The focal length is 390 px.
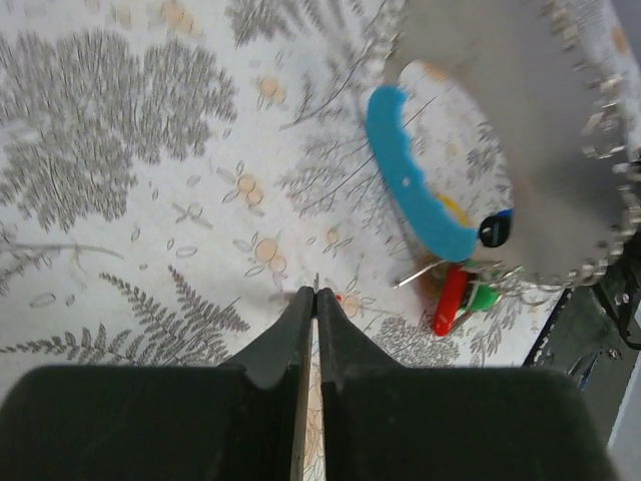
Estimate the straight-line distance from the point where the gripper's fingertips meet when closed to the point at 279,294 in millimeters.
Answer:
60

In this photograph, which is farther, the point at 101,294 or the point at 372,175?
the point at 372,175

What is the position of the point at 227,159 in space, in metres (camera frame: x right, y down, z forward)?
(-0.049, -0.044, 0.202)

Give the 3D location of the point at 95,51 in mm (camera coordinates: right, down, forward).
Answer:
(-104, -89, 177)

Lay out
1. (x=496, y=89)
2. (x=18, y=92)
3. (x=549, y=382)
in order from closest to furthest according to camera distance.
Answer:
(x=549, y=382)
(x=18, y=92)
(x=496, y=89)

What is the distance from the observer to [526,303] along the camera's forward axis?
0.313 metres

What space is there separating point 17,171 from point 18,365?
7.6 cm

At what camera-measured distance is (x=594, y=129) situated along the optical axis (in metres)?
0.168

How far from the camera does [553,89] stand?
17.3 cm

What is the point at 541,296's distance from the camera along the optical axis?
0.326 m

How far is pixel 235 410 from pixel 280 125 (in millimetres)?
203

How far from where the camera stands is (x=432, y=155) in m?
0.281

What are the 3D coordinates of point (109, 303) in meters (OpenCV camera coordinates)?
(-0.091, 0.025, 0.165)

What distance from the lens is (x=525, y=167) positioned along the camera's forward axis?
19.0cm

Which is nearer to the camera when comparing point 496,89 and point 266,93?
point 496,89

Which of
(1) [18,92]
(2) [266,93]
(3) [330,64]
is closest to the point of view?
(1) [18,92]

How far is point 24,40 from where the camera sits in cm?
16.3

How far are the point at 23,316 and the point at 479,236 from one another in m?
0.220

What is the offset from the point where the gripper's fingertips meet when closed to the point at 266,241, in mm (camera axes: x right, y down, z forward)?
(-26, -21, 57)

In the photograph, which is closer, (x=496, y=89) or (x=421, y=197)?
(x=496, y=89)

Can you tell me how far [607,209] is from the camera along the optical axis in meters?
0.172

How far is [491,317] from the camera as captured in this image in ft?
0.947

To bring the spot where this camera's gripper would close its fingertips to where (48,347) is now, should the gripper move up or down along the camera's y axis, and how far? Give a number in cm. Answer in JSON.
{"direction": "down", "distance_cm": 2.2}

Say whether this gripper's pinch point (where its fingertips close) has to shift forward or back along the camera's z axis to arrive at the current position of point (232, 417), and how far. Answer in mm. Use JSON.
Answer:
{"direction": "back", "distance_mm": 114}

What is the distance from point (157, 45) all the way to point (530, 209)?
204mm

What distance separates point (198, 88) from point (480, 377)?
0.672 ft

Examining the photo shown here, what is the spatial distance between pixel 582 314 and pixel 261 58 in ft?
1.129
